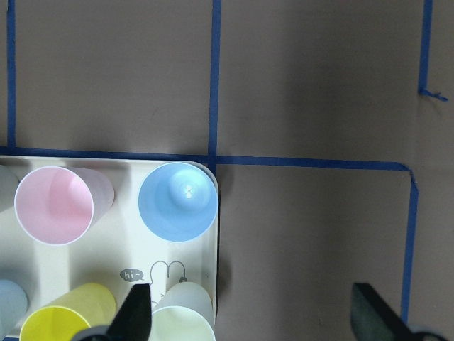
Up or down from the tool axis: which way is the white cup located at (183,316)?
down
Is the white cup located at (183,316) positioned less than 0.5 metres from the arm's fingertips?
yes
